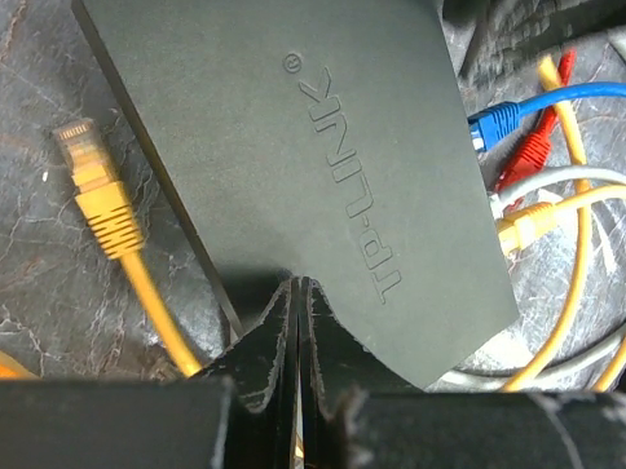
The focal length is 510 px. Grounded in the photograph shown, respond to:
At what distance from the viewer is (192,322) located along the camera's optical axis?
0.604ft

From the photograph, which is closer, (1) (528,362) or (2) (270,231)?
(2) (270,231)

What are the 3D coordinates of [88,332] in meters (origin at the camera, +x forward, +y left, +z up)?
(0.170, 0.076, -0.033)

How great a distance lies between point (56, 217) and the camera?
160 millimetres

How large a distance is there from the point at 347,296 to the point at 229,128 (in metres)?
0.07

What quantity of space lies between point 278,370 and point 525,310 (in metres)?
0.20

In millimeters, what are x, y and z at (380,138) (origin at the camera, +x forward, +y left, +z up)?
(158, -21, 30)

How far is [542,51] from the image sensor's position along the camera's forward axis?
16.8cm

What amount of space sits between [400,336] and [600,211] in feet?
0.51

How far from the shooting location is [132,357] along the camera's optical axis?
0.582 ft

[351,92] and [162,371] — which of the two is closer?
[351,92]

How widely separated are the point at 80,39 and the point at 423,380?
16.2cm

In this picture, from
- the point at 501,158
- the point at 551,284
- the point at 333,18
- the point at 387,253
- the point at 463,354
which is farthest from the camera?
the point at 551,284

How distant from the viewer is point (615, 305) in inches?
11.01

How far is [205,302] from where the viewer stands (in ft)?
0.61

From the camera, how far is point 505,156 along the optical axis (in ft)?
0.75

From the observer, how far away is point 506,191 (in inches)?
8.41

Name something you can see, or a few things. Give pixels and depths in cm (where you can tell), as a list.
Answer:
- yellow plug [527,225]: 20.2 cm
- blue plug [498,122]: 19.1 cm
- loose yellow-booted clear plug [80,156]
- red plug [527,153]: 21.9 cm
- flat matte-black rectangular plastic switch [298,137]: 14.6 cm
